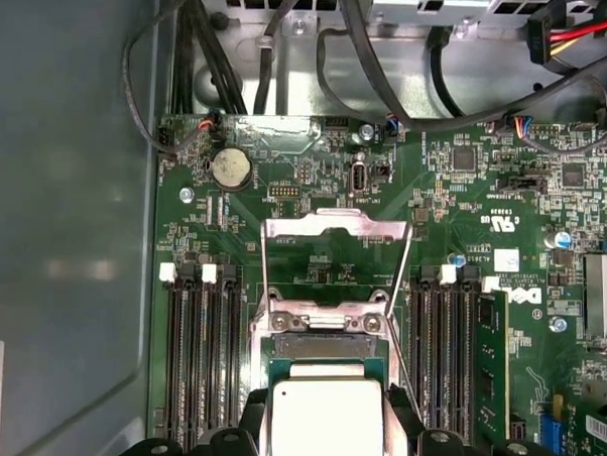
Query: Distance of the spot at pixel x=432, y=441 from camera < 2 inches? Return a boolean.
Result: False
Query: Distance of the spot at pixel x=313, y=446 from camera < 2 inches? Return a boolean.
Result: False
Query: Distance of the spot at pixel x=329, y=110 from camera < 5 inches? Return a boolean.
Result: False
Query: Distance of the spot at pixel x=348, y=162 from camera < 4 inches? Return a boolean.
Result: False
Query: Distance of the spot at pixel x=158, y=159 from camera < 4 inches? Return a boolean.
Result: False
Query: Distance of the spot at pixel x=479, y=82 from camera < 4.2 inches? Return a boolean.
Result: False
